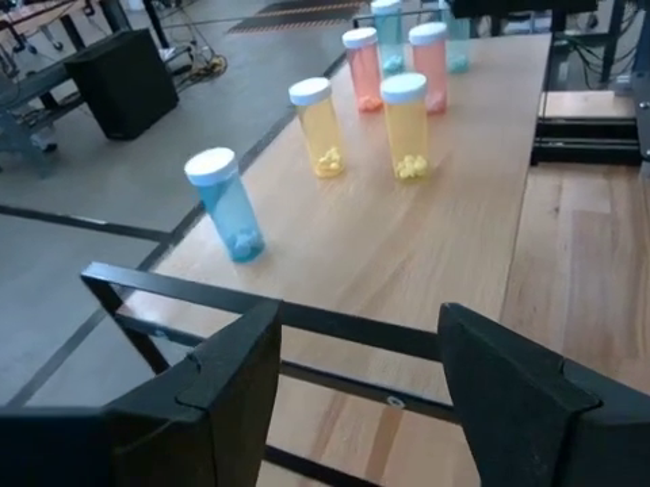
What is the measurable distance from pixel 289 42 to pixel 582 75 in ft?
8.039

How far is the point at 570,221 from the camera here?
417mm

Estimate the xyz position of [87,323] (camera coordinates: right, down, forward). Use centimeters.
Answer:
(-89.4, 30.3, 164.3)

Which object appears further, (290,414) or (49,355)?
(49,355)

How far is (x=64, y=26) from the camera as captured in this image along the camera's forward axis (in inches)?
122.65

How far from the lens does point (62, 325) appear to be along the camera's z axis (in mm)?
1666

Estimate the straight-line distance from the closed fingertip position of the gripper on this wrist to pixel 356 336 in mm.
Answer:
49

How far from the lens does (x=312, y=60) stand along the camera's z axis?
3.307 meters

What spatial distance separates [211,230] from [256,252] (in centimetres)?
4.5

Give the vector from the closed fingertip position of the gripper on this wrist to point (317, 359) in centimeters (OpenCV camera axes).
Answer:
(-1.4, 3.0, 8.1)

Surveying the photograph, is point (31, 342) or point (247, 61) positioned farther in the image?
point (247, 61)

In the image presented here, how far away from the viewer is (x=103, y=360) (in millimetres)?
1493

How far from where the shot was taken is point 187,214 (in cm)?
206.7

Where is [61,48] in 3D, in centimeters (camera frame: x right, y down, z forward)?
(-187.9, -139.6, 312.2)

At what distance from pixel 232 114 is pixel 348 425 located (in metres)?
2.779

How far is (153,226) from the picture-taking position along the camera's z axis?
2.055 m

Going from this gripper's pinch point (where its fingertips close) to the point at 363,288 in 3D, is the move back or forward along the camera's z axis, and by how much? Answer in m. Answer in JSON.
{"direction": "forward", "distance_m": 0.106}

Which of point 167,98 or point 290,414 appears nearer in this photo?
point 290,414

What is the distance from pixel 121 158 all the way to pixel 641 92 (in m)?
2.743

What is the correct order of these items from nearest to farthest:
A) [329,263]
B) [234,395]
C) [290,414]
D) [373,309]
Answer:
[234,395] → [373,309] → [329,263] → [290,414]

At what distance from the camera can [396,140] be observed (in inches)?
10.44

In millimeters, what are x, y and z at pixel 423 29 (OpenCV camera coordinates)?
(71, -154, 315)

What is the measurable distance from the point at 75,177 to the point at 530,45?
9.228 feet

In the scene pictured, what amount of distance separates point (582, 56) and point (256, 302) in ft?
7.663

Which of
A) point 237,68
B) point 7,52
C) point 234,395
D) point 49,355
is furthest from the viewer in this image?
point 237,68

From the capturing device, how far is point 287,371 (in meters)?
0.196

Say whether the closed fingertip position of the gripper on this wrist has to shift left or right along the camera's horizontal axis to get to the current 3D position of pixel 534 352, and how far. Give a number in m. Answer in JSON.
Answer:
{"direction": "right", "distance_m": 0.026}
